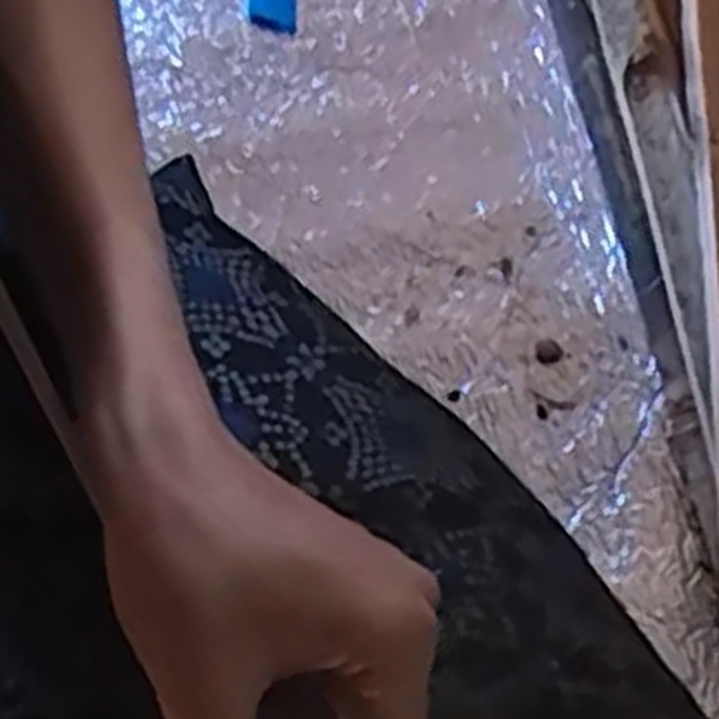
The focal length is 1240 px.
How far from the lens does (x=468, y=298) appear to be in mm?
572

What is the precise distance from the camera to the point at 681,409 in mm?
529

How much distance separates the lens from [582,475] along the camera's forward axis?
0.530 metres

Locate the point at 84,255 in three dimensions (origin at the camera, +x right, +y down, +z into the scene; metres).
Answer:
(-0.077, -0.029, 0.350)

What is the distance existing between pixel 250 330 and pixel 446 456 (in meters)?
0.079

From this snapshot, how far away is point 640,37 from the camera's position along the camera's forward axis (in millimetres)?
589

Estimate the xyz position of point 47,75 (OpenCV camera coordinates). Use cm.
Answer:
(-9.1, -8.3, 37.1)

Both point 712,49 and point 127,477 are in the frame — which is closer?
point 127,477

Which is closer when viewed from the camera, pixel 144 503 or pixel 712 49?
pixel 144 503

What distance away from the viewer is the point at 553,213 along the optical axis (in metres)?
0.587

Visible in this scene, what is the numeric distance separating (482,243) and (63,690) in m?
0.317

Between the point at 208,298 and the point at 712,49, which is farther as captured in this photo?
the point at 712,49

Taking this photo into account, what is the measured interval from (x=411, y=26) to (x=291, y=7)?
0.201ft

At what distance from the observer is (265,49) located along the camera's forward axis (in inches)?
24.94

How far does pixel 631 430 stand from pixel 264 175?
21.1cm

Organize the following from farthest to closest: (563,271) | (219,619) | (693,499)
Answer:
(563,271) → (693,499) → (219,619)

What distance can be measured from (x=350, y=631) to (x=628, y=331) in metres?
0.280

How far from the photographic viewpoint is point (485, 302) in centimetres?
57.1

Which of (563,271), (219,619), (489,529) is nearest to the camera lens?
(219,619)

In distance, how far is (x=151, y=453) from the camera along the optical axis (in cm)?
32.4

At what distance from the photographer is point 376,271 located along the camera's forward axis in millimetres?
580

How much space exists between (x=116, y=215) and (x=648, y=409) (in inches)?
10.77

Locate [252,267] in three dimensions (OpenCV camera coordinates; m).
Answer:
(-0.037, -0.032, 0.435)
